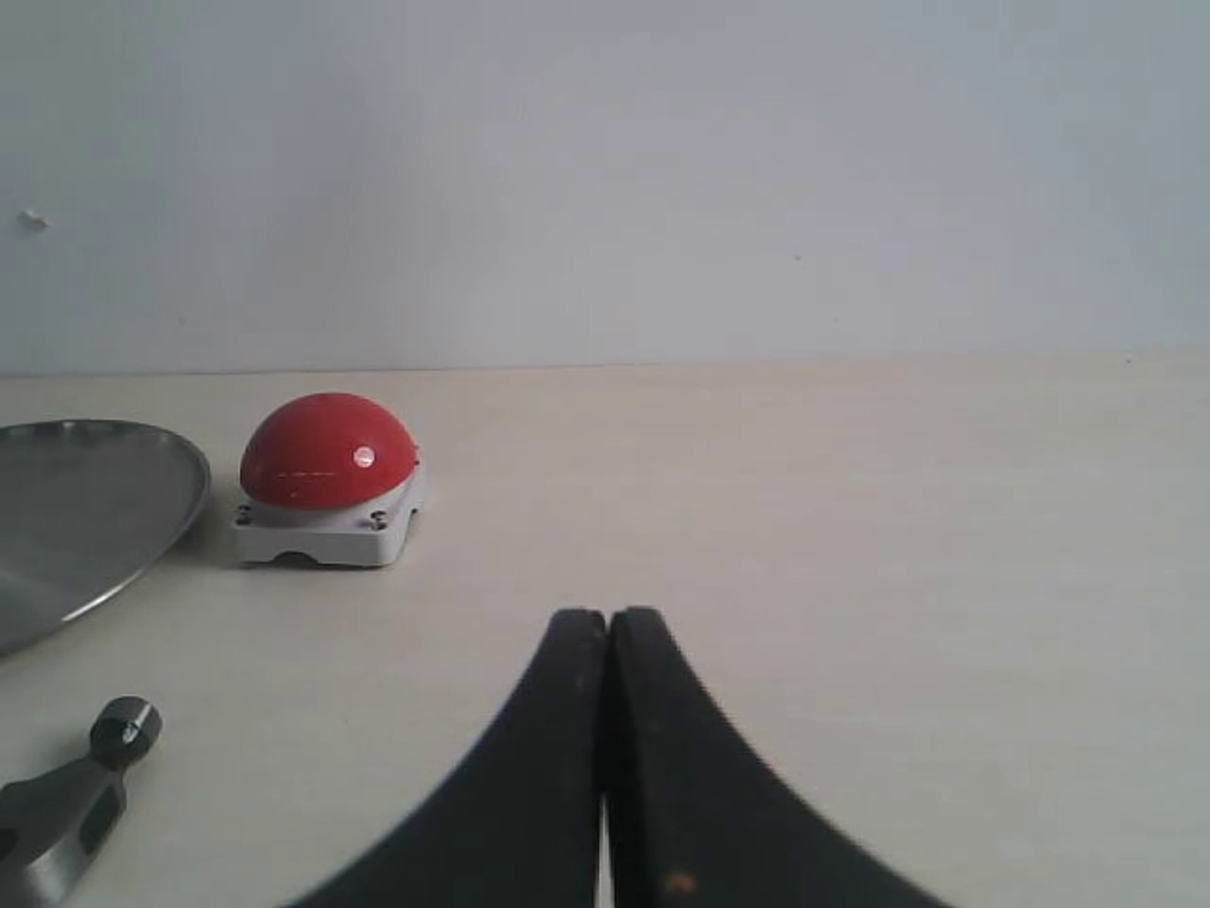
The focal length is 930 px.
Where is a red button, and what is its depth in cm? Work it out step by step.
Pixel: (326, 454)
Endpoints: (239, 475), (424, 484)
Size in pixels = √((424 − 239)² + (484 − 475)²) = 185 px
True size ≈ 9.5 cm
Distance = focal length × true size / size in pixels = 930 × 9.5 / 185 = 47.8 cm
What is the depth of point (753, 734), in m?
0.371
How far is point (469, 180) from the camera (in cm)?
62.8
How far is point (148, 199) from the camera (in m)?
0.648
